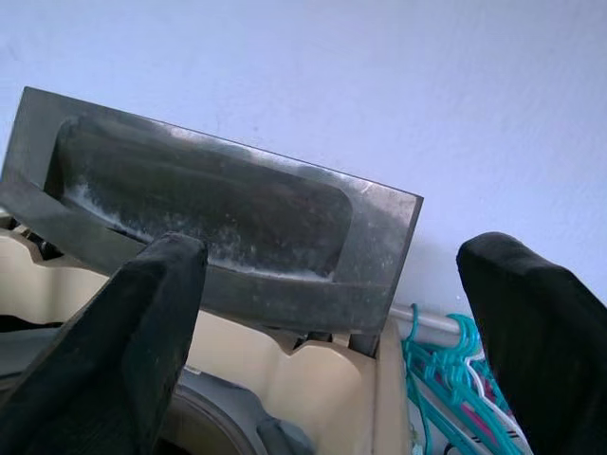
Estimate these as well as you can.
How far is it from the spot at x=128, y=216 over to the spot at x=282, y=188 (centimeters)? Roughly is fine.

16 cm

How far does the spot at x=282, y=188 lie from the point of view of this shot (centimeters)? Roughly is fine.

35 cm

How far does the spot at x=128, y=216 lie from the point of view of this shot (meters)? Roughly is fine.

0.39 m

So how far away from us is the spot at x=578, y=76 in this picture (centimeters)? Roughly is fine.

46 cm

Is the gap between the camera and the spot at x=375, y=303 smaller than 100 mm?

no

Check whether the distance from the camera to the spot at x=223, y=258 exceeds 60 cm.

no

